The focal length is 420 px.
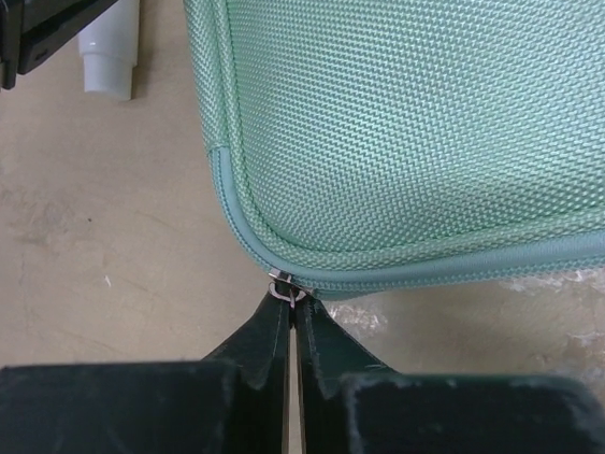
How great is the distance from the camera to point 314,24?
0.399 feet

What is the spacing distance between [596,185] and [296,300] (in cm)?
8.3

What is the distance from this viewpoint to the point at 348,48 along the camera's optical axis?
0.390ft

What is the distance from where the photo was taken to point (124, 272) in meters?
0.265

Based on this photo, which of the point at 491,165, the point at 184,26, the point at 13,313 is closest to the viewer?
the point at 491,165

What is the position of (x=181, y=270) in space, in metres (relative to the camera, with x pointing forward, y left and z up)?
(0.247, 0.071, -0.026)

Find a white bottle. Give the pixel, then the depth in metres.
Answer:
[111,53], 0.235 metres

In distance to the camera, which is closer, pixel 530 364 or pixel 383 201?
pixel 383 201

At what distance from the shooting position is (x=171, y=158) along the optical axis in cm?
24.8

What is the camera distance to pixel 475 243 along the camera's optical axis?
10.8 cm

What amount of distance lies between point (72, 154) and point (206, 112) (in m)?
0.201

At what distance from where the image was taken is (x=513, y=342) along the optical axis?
0.175m

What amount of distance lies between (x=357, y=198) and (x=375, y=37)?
4.5 cm

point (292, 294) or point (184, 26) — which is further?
point (184, 26)

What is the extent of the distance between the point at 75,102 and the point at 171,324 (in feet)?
0.529

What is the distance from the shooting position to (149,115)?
0.834ft

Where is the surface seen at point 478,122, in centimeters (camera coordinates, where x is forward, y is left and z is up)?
(11.1, -4.6, 2.7)

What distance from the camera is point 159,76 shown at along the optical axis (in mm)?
251
